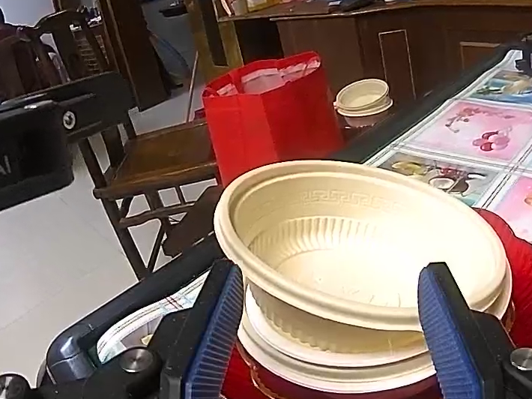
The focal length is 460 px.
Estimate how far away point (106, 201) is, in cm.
123.8
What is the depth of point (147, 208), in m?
1.483
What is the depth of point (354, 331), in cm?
17.6
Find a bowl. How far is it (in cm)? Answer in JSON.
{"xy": [333, 240], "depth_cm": 28.1}
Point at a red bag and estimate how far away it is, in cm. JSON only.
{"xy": [270, 112], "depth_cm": 70.6}
